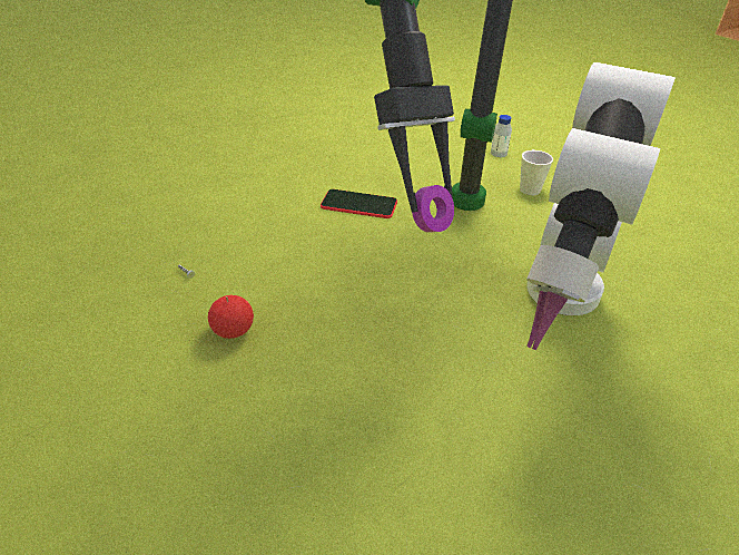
How far does the camera sit from the cup located at <534, 172>? Answer in a sentence.
The cup located at <534, 172> sits 118.8 cm from the camera.
Of the point at <392, 136> and the bottle located at <501, 136>, which is a longer way from the camera? Answer in a sentence.
Of the pair the point at <392, 136> and the bottle located at <501, 136>, the one farther out is the bottle located at <501, 136>.
between the point at <632, 61> and the phone located at <360, 203> which is further from camera
Answer in a sentence.
Comparing the point at <632, 61> with the phone located at <360, 203>, the object at greater depth is the point at <632, 61>.
Estimate the true distance between the bottle located at <501, 136> and the phone located at <360, 203>. Answer in a sentence.
A string stretched from the bottle located at <501, 136> to the phone located at <360, 203> would measure 43.0 cm.
is the camera less than 60 cm away from the point at <519, 144>
Return a boolean.
false
Would you say the point at <373, 211> is behind the point at <137, 538>, depth-wise, from the camera's view? Return a boolean.
true
What depth would a depth sensor at the camera report for the point at <495, 151>? Answer in a sentence.
The z-distance from the camera to the point at <495, 151> is 136.8 cm.
